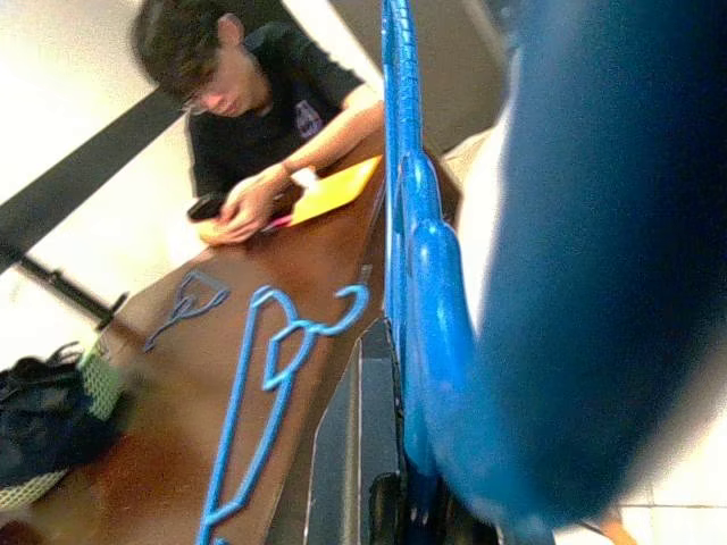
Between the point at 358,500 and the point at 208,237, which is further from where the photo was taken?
the point at 208,237

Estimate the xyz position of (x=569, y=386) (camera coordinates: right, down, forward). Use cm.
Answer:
(2.9, 1.7, 6.4)

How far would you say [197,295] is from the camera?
91.9 cm

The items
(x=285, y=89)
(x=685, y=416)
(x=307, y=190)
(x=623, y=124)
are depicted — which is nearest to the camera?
(x=623, y=124)

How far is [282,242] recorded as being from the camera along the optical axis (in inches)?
31.56

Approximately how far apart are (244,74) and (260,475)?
2.673ft

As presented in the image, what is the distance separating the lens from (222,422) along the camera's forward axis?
19.67 inches

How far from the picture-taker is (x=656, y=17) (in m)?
0.058

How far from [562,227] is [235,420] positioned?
478 mm

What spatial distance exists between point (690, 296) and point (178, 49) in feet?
3.123

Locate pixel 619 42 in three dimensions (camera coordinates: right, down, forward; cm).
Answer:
(3.4, -3.0, 6.0)

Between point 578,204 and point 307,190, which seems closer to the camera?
point 578,204

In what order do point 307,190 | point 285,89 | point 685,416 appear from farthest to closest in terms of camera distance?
point 285,89 > point 307,190 > point 685,416

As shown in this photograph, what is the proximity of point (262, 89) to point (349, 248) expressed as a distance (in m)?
0.593

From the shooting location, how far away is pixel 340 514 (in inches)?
2.45

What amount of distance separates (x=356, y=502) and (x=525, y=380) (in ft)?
0.094

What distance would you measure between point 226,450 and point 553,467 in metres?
0.450

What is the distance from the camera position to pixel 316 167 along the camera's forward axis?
2.886 feet

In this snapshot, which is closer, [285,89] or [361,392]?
[361,392]

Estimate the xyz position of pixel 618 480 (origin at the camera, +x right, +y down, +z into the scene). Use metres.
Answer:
(0.041, 0.035, 0.074)

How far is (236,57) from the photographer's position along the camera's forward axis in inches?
36.49

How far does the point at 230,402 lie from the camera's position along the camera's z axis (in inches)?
20.43

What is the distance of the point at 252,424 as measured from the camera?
46.1cm
